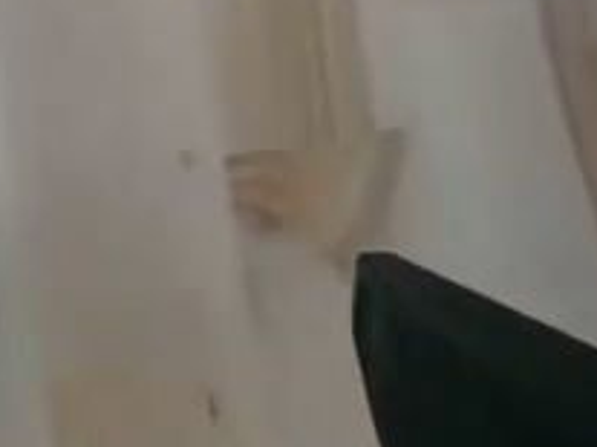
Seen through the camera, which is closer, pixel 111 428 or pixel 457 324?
pixel 457 324

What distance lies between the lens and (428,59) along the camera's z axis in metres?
0.212

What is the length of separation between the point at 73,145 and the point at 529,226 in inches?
3.91

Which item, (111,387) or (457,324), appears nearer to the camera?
(457,324)

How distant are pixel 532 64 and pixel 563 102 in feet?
0.035

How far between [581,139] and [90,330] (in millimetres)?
114

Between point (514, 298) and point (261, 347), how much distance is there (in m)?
0.056

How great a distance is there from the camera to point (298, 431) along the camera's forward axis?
0.203 meters

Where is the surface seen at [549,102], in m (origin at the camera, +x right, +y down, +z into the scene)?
(0.053, -0.027, 0.219)

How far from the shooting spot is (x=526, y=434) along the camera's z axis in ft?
0.261

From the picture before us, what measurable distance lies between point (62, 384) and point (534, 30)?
0.128 metres

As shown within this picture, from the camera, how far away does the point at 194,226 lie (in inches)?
7.77

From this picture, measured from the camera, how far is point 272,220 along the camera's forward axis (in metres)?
0.202

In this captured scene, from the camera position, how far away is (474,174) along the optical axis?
0.214m

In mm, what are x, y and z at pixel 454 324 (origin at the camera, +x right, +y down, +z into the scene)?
(13, 9, 91)

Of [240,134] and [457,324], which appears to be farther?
[240,134]

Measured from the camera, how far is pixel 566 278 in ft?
0.720

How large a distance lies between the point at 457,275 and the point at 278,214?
40 mm

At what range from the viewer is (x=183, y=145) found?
197 mm

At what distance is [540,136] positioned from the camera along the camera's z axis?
0.717ft

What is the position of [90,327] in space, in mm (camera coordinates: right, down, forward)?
(-43, 22, 191)
